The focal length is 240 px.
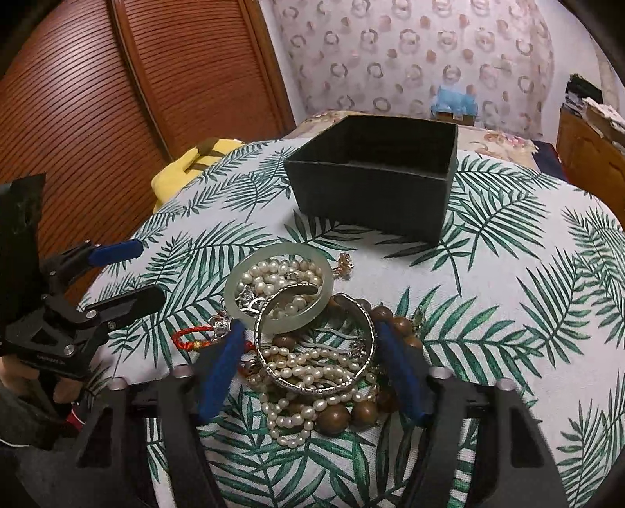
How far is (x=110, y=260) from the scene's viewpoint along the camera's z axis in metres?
0.165

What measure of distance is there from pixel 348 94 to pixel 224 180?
1993mm

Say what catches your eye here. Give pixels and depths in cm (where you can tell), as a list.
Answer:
- pale jade bangle [250, 270]
- open black box [371, 191]: 16.1 cm
- silver bangle [352, 309]
- red cord bracelet [188, 336]

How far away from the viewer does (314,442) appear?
3.76 inches

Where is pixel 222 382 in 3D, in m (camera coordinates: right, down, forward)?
(-0.032, 0.046, 0.073)

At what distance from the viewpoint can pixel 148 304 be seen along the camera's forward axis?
4.64 inches

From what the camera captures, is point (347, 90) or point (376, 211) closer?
point (376, 211)

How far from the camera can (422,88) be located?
4.759 ft

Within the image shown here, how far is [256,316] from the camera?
13.8 centimetres

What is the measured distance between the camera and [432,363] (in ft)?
0.361

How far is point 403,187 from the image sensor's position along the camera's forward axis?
0.144m

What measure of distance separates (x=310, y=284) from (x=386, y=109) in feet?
6.986

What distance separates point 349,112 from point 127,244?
1446 mm

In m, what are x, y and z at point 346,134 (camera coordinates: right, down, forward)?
(0.039, -0.137, 0.251)

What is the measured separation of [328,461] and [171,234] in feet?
0.971

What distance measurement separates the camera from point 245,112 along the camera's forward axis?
3.410ft

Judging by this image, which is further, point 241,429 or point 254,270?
point 254,270

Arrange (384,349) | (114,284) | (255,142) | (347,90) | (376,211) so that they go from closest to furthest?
(384,349) → (376,211) → (114,284) → (255,142) → (347,90)
